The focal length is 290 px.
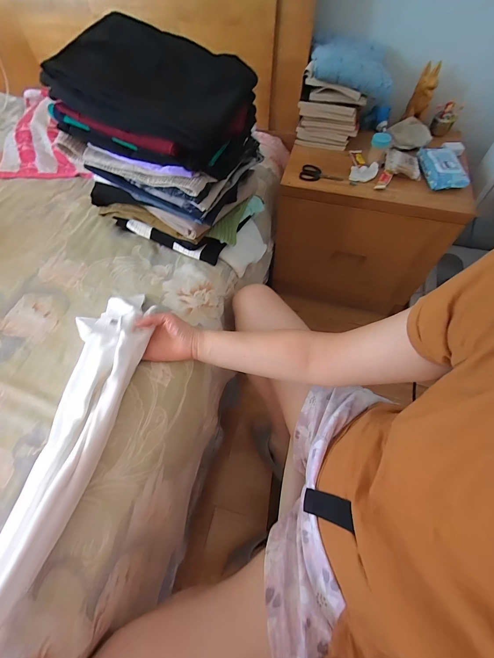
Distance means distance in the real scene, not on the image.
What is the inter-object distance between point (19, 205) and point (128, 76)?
1.668 feet

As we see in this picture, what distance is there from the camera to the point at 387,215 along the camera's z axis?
761 mm

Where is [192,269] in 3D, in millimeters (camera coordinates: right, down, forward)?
(-123, -135, 661)

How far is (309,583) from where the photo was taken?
1.315ft

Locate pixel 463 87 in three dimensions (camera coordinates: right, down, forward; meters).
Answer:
(0.596, -0.665, 0.804)

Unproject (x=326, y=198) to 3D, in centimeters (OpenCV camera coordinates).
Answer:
(21.0, -34.4, 76.6)

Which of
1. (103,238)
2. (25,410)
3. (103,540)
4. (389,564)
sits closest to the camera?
(389,564)

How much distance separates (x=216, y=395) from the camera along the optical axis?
679mm

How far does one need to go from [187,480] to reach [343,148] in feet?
3.151

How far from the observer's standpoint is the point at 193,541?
759 mm

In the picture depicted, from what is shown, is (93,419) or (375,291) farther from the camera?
(375,291)

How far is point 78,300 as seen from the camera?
62.0 cm

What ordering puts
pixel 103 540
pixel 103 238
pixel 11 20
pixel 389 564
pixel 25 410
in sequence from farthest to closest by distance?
1. pixel 11 20
2. pixel 103 238
3. pixel 25 410
4. pixel 103 540
5. pixel 389 564

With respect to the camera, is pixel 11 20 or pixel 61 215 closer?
pixel 61 215

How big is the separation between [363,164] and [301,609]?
0.942 meters

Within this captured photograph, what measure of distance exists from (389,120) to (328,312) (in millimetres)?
632

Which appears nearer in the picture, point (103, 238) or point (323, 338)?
point (323, 338)

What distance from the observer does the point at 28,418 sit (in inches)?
19.18

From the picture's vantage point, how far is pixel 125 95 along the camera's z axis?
1.570 feet

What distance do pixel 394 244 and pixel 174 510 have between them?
86.1cm

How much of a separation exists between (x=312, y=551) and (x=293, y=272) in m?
0.802

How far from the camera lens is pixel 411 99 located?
32.02 inches

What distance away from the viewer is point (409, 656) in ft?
0.712
